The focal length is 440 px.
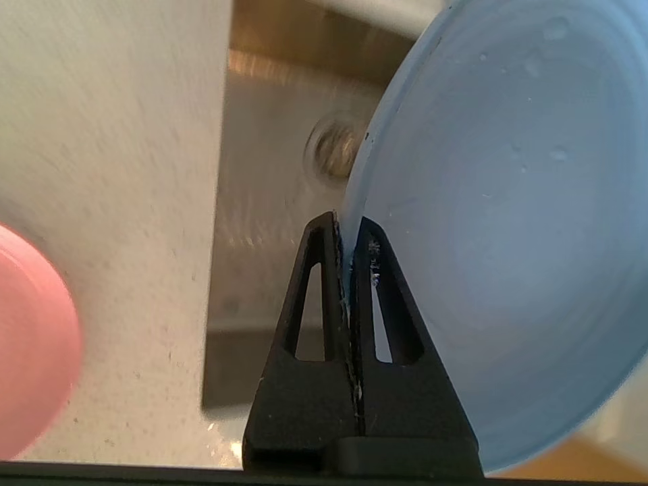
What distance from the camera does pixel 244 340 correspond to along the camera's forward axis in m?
0.623

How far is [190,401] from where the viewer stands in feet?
1.297

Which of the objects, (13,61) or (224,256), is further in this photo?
(224,256)

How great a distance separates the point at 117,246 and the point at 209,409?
181 millimetres

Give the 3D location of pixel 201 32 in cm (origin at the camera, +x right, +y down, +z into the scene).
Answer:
(-10.2, -17.4, 35.8)

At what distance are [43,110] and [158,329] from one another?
7.71 inches

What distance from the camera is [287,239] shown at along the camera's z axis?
0.672 metres

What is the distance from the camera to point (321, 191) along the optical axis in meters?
0.699

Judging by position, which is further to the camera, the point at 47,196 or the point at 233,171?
the point at 233,171

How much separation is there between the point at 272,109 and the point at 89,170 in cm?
36.7

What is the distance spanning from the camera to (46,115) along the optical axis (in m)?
0.305

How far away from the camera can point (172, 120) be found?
354 mm

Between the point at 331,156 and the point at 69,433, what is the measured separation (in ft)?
1.691

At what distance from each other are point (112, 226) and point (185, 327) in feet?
0.365

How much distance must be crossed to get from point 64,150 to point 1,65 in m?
0.068

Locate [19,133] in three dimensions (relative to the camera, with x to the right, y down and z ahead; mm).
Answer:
(-218, -78, 298)

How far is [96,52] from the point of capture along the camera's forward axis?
1.042ft

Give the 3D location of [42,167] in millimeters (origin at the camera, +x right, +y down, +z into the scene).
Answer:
(-208, -56, 309)

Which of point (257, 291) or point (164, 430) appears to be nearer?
point (164, 430)

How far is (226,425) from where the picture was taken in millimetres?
415

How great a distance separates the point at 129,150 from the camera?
33.9cm
